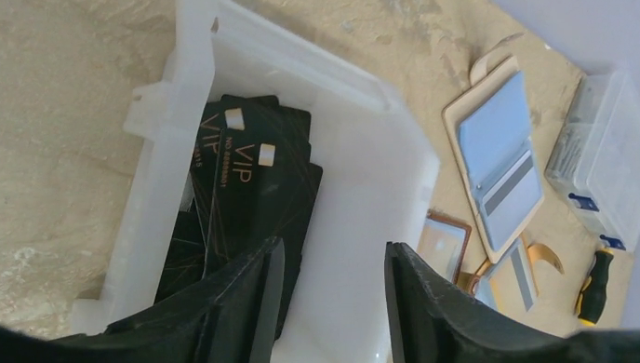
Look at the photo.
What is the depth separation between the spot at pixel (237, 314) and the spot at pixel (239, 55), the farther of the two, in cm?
7.6

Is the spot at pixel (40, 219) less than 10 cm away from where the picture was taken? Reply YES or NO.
NO.

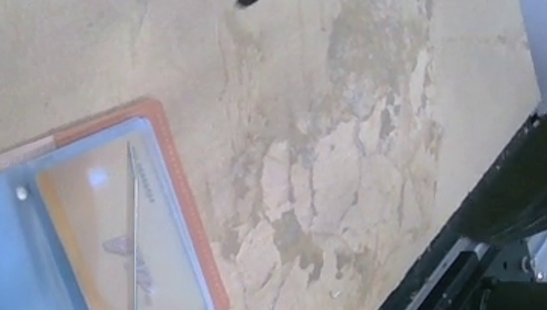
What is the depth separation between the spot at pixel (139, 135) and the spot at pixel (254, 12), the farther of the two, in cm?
7.6

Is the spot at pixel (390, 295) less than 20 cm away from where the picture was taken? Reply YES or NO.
NO.

